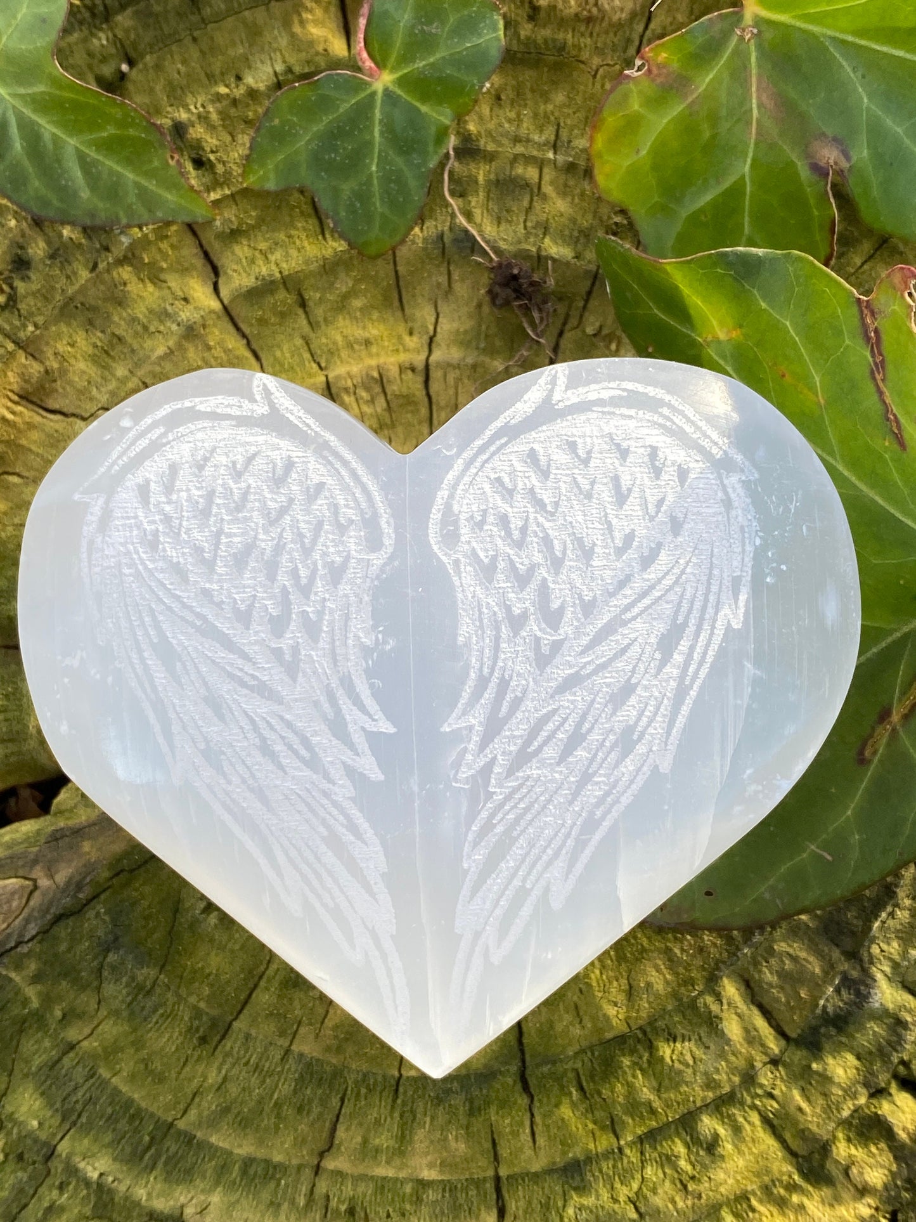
Operator: Determine the physical width of the ivy stem @ x=456, y=205. [cm]
Robot: 0.1 centimeters
Operator: Not the length, the width: how wide is the white heart-shaped stone @ x=441, y=665? [cm]
Robot: 8.8 centimeters
Operator: Which has more distance from the camera: the white heart-shaped stone @ x=441, y=665 or the ivy stem @ x=456, y=205?
Robot: the ivy stem
